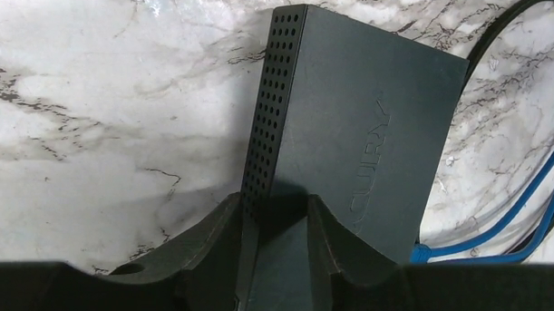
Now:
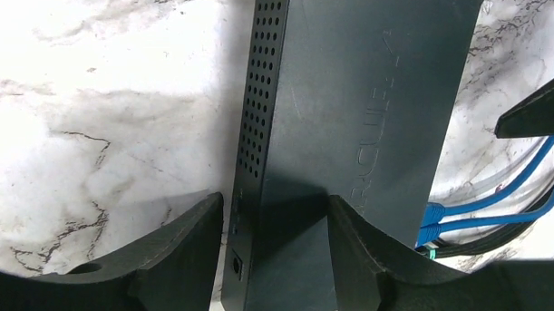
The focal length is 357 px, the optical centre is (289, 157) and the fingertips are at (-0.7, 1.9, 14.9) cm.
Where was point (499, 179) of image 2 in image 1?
[499, 214]
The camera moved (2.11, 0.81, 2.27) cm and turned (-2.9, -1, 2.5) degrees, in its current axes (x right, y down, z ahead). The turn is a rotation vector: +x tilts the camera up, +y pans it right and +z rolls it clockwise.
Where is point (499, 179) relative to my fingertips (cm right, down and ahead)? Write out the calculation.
In image 1: (499, 214)
Lens distortion: small
Corrected for the turn = (499, 214) rotated by (2.9, 1, -2.5) degrees = (508, 187)
Disparity in x = 508 - 499 = 9 px, too small to triangulate
Depth ≈ 26.7 cm
Right of the camera ≈ 15.9 cm
Down from the camera ≈ 1.7 cm
From the fingertips = (right, down, depth) - fingertips = (15.9, 1.7, 26.7) - (-0.7, 1.9, 14.9) = (16.6, -0.2, 11.8) cm
Between the fingers? no
